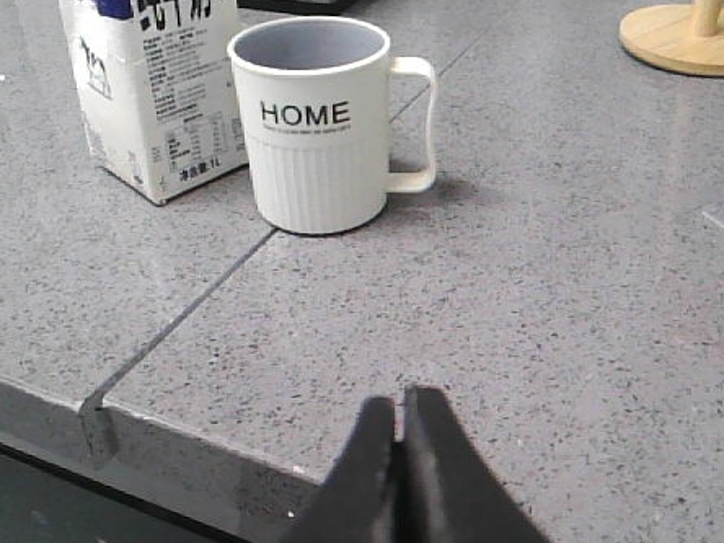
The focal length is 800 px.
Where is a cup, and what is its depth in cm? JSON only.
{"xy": [313, 124], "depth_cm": 39.8}
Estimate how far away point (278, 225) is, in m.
0.444
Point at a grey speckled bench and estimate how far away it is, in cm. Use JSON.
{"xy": [664, 320], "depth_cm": 37.5}
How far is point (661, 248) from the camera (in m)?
0.424
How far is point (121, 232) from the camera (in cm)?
44.8
